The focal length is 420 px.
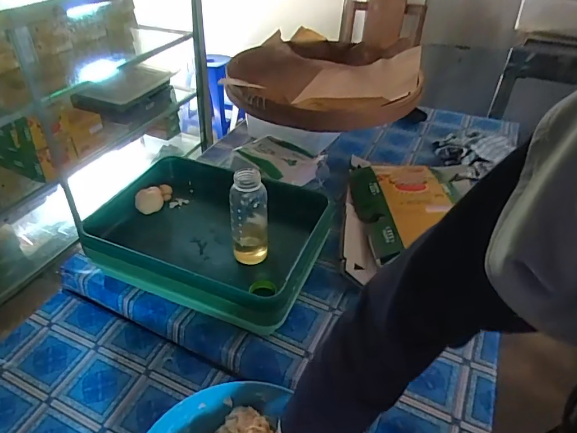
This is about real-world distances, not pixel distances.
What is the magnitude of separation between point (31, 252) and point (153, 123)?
642 mm

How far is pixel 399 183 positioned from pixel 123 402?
2.062 feet

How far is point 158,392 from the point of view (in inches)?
23.21

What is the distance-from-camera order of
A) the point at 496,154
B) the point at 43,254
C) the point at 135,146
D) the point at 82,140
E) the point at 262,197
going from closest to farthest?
1. the point at 262,197
2. the point at 496,154
3. the point at 82,140
4. the point at 43,254
5. the point at 135,146

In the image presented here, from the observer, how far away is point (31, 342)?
2.088 feet

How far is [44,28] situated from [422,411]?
1340 mm

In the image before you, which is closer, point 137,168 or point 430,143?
point 430,143

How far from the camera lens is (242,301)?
57.3 centimetres

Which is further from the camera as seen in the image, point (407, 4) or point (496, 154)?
point (407, 4)

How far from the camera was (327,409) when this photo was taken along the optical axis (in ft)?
1.206

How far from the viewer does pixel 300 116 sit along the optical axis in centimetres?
86.7

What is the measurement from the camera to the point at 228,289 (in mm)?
573

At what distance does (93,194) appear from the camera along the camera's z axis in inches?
74.86

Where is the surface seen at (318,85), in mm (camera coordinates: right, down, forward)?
(75, -334, 1087)

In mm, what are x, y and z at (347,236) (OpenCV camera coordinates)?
(107, 36, 788)

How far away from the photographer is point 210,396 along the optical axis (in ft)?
1.638

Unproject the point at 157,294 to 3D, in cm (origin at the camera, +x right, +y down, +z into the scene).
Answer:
(-21.0, 12.5, 65.9)

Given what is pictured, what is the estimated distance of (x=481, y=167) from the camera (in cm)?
97.5

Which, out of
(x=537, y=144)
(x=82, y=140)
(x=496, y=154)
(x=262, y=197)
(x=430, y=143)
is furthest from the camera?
(x=82, y=140)

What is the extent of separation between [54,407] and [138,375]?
118 mm

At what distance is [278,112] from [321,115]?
0.090 metres

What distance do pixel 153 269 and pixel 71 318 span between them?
0.636 feet

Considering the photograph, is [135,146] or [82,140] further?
[135,146]
